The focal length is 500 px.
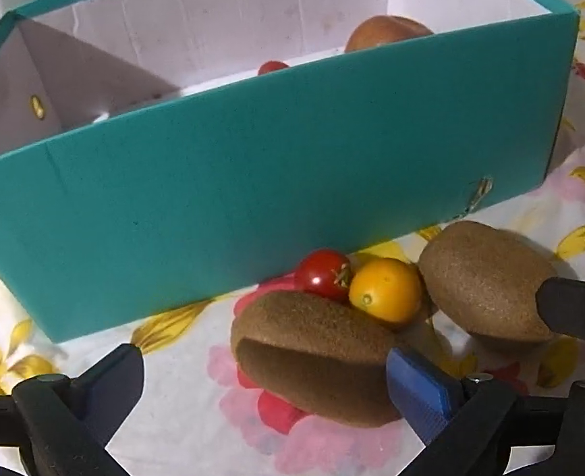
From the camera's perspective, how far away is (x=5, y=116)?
0.256m

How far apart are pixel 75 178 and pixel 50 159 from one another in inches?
0.48

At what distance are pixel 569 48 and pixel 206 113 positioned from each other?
169mm

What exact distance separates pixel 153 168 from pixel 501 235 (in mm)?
144

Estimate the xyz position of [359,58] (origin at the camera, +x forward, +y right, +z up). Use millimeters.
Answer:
(170, 24, 63)

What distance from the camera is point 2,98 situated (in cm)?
25.7

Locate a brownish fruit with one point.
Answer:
(386, 33)

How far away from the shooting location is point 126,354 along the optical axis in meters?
0.127

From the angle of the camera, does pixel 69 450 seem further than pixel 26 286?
No

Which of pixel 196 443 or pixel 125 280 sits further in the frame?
pixel 125 280

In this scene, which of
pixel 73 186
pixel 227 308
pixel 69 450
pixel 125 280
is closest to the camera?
pixel 69 450

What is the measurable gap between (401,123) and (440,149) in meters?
0.029

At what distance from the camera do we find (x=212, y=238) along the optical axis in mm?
211

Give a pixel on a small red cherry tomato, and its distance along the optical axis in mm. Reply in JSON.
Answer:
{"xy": [324, 271], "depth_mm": 215}

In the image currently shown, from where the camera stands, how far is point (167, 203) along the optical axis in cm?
18.9

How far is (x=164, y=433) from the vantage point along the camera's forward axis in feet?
0.639

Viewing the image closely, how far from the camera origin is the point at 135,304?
22.7 centimetres

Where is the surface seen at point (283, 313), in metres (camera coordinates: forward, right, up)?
(0.191, -0.003, -0.029)

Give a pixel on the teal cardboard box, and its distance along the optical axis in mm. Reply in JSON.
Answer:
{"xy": [234, 202], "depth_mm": 200}

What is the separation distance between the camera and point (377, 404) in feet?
0.573

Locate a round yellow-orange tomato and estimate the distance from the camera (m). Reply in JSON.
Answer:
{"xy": [386, 290], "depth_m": 0.203}
